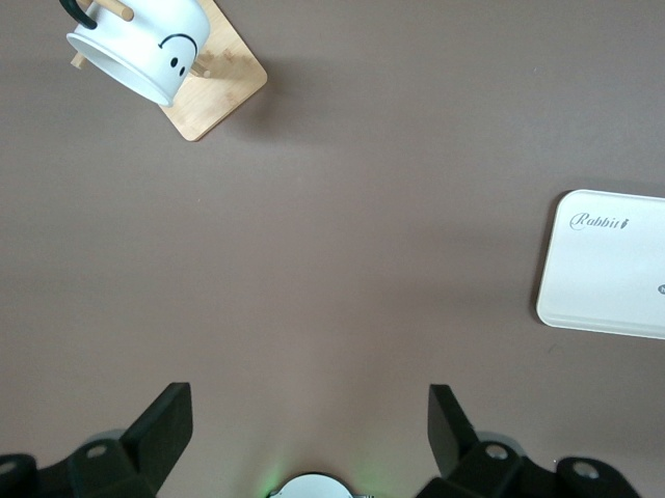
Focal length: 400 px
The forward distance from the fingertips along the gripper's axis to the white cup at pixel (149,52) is 19 centimeters.
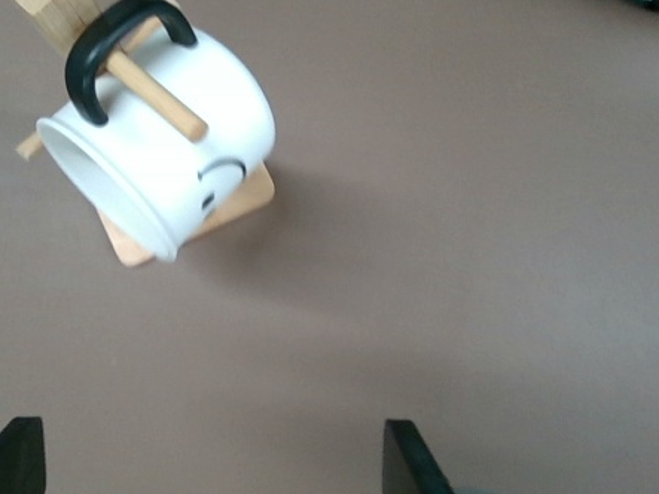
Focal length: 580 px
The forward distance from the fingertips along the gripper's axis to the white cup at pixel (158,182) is 11 centimeters.
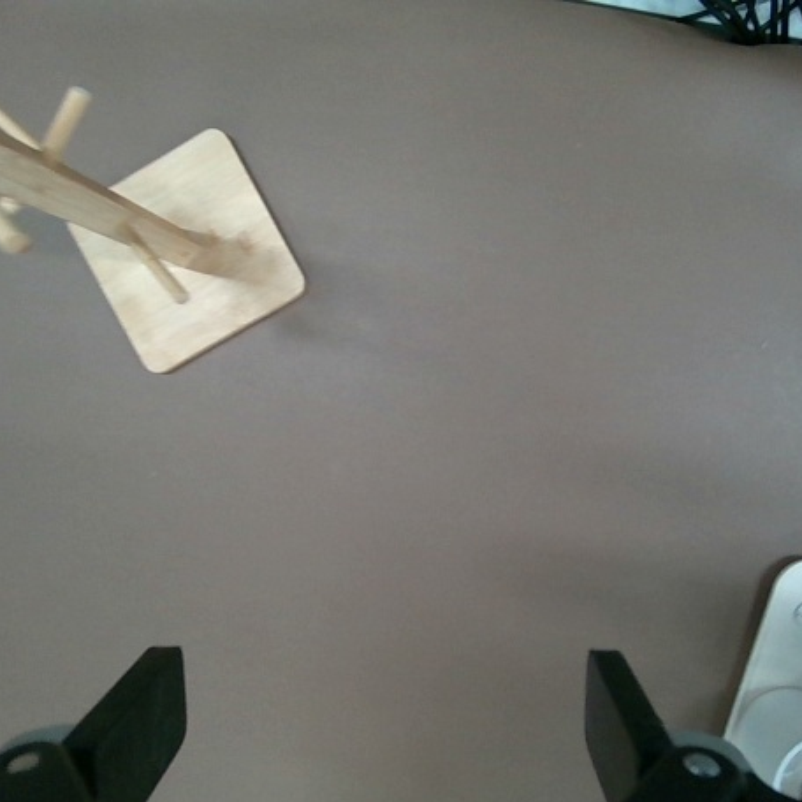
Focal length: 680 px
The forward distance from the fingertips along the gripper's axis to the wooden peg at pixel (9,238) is 11 centimeters.
